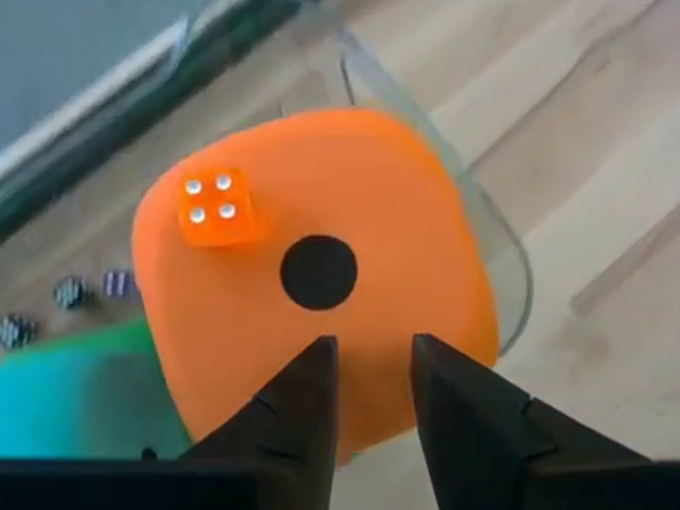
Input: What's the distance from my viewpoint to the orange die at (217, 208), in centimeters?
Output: roughly 10.6 cm
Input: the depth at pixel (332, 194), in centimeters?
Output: roughly 11.6 cm
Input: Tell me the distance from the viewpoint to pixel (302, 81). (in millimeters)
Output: roughly 293 mm
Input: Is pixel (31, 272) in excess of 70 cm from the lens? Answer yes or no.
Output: no
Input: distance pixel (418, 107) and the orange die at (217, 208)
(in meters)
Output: roughly 0.214 m
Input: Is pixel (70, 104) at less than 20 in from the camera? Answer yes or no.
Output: yes
